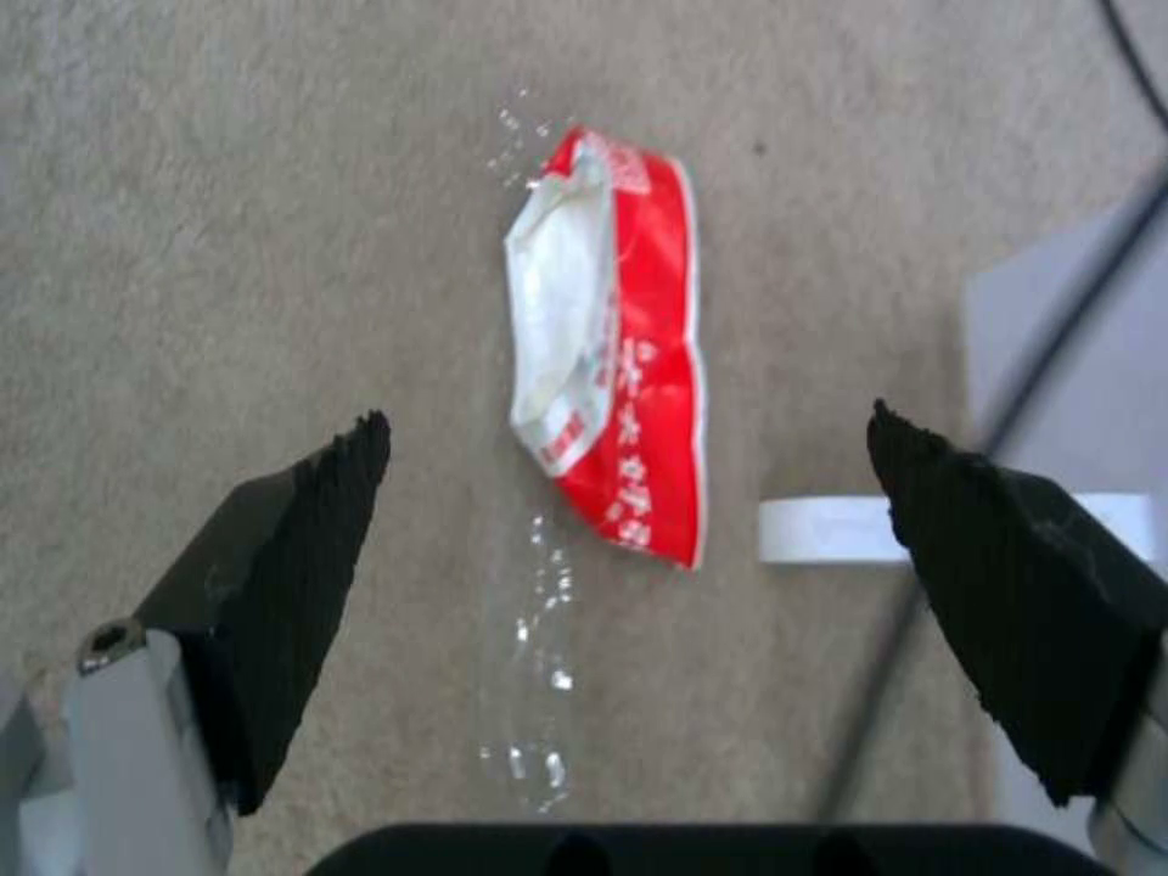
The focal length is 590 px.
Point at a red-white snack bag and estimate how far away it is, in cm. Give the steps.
Location: (602, 241)
Edge pixels: (515, 351), (698, 346)
Apparent size = sqrt((698 - 515)^2 + (351 - 346)^2) = 183 px
Real size: about 9.2 cm
Distance = focal length * real size / apparent size = 590 * 9.2 / 183 = 29.7 cm
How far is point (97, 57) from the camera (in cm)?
24.9
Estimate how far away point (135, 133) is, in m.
0.250
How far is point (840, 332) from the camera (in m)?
0.353
